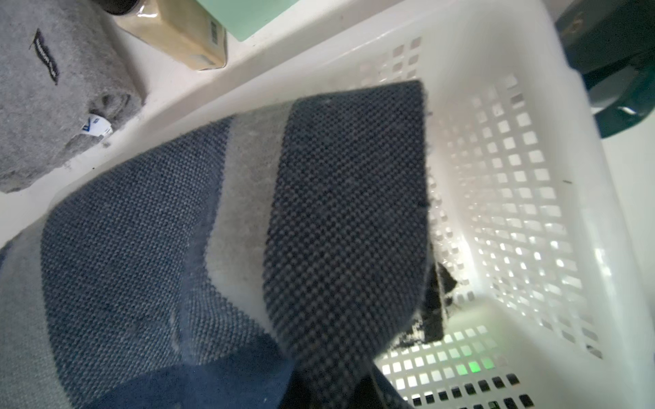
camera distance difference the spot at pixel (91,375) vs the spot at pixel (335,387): 4.0 centimetres.
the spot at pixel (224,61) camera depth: 23.4 centimetres.
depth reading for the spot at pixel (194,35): 19.2 centimetres.
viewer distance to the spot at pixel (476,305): 22.6 centimetres.
